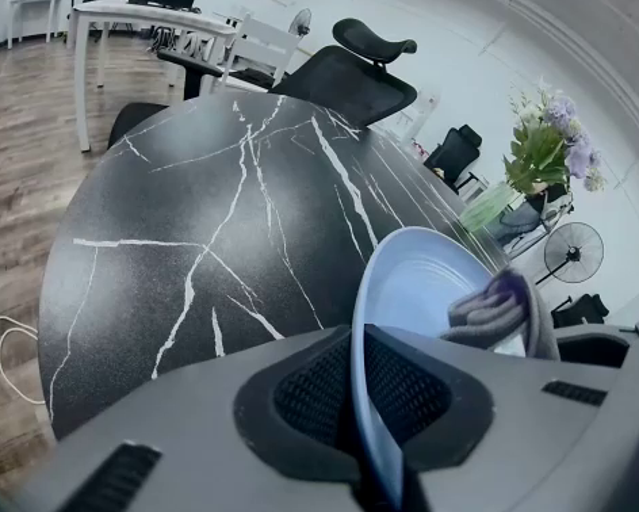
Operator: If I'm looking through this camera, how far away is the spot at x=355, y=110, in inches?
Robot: ~21.7 in
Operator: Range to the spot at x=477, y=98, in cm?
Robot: ~159.4 cm
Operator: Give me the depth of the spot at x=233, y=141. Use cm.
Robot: ~17.5 cm
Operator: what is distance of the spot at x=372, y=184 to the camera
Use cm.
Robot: ~26.0 cm
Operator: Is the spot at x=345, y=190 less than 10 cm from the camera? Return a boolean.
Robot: false
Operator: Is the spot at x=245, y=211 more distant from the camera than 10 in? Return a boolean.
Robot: false
